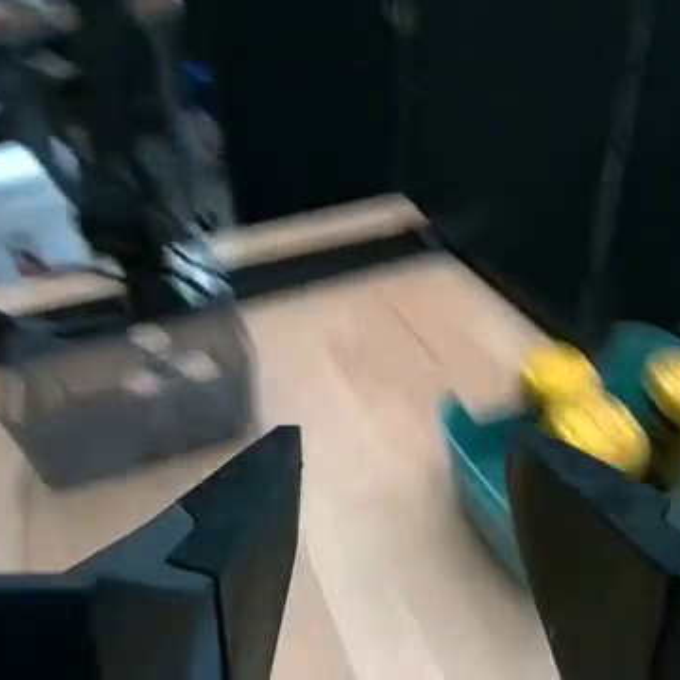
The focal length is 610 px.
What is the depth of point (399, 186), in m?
1.422
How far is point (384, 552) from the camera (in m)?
0.420
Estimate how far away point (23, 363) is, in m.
0.522
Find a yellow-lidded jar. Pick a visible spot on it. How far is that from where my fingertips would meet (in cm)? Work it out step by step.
Where the fingertips would meet: at (400, 448), depth ≈ 10.9 cm
Yellow-lidded jar: at (592, 424), depth ≈ 35.4 cm
Forward = object depth - fingertip depth = 35.4 - 10.9 = 24.5 cm
Right of the fingertips ≈ 13.6 cm
Down from the fingertips ≈ 2.8 cm
Distance = sqrt(forward^2 + right^2 + down^2) = sqrt(24.5^2 + 13.6^2 + 2.8^2) = 28.2 cm
